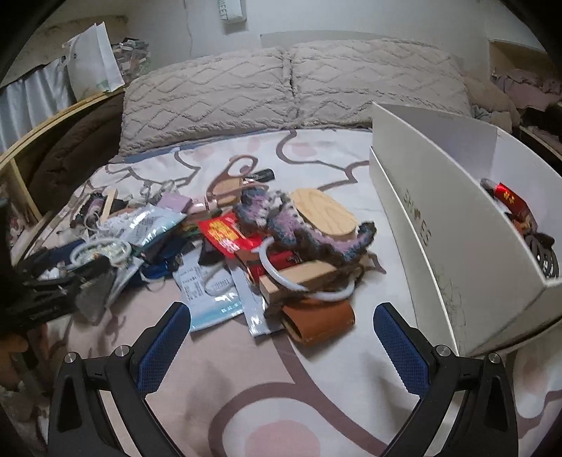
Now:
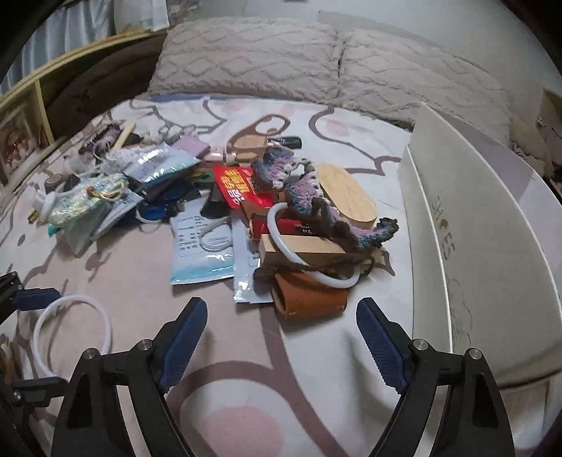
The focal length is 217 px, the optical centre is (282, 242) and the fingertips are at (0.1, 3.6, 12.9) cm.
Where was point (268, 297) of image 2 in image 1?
[280, 327]
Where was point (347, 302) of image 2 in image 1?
[353, 312]
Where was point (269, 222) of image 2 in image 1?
[262, 259]
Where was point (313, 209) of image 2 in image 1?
[297, 239]
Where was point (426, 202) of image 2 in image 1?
[397, 197]
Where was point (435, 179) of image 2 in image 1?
[400, 174]
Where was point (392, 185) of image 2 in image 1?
[366, 188]
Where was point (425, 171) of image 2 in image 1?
[391, 168]
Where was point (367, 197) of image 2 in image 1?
[343, 209]
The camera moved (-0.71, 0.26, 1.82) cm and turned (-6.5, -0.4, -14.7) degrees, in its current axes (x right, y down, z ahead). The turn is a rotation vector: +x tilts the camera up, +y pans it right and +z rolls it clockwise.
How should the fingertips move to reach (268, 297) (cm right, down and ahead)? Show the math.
In image 1: (280, 327)
Lens distortion: small
Corrected for the turn = (280, 327) rotated by (6.5, 0.4, 14.7) degrees = (264, 297)
Parallax in x = 264 - 268 = -4 px, too small to triangulate
Estimated depth ~ 13.5 cm
Right of the camera ~ -0.9 cm
Down from the camera ~ 3.6 cm
Offset = (right, down, depth) - fingertips = (-0.9, 3.6, 13.5) - (0.1, 3.6, 12.9) = (-1.0, 0.0, 0.6) cm
If I closed now, would that point be between the fingertips? maybe
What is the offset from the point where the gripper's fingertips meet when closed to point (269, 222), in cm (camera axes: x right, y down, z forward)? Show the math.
In image 1: (262, 259)
Lens distortion: small
Corrected for the turn = (262, 259) rotated by (6.5, 0.4, 14.7) degrees = (263, 229)
Parallax in y = 229 - 222 = 7 px, too small to triangulate
Estimated depth ~ 13.8 cm
Right of the camera = (x - centre x) * depth / focal length = (269 - 282) * 13.8 / 217 = -0.8 cm
Down from the camera = (y - centre y) * depth / focal length = (222 - 242) * 13.8 / 217 = -1.3 cm
Offset = (right, down, depth) - fingertips = (-0.8, -1.3, 13.8) - (0.1, 3.6, 12.9) = (-0.9, -4.9, 0.9) cm
If I closed now, would that point be between the fingertips? no
